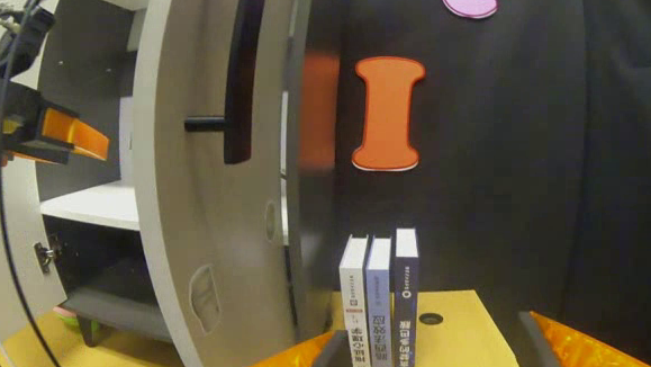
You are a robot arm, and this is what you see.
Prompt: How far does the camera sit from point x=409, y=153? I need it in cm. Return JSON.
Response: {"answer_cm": 80.2}

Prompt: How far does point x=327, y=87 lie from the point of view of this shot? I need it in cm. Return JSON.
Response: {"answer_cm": 53.3}

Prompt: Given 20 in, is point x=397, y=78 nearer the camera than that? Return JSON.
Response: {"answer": false}

